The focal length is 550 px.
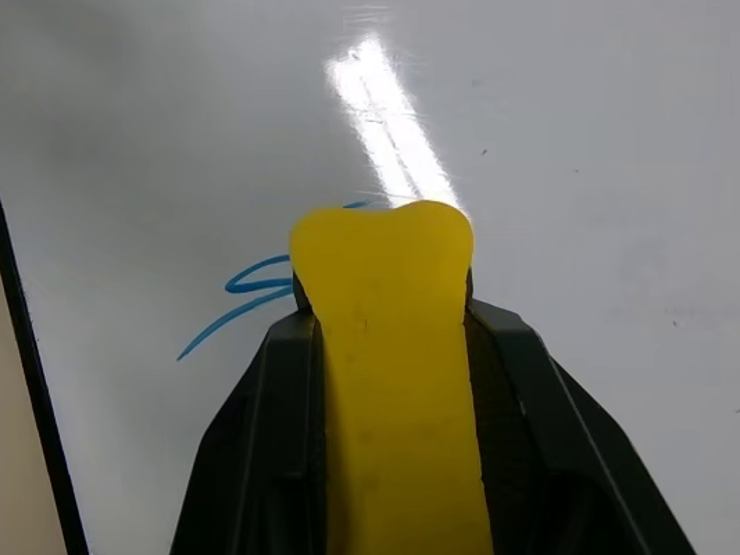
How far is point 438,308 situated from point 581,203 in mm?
82

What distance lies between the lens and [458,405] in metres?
0.083

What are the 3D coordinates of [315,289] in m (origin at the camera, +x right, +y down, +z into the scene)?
(-0.009, 0.002, 0.090)

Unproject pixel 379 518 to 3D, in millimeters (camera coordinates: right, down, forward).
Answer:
(1, 33, 75)

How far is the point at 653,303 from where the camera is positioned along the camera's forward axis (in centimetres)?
14.8

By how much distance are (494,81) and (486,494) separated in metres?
0.123

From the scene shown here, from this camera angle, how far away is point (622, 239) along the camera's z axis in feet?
0.497

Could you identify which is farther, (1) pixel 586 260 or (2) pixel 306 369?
(1) pixel 586 260

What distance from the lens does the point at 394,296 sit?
9.2 centimetres

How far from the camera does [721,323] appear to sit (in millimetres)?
147

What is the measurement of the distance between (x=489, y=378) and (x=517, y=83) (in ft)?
0.365

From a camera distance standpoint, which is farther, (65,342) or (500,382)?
(65,342)

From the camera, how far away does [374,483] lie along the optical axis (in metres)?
0.076

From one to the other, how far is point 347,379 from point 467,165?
0.092 metres

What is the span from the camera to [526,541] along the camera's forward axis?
0.067 m

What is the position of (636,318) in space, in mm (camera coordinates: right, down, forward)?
(69, 11, 147)

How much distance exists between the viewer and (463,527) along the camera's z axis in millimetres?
75

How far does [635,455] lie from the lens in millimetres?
67

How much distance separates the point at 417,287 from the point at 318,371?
0.077 ft

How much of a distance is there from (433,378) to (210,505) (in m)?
0.039

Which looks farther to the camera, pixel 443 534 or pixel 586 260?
pixel 586 260
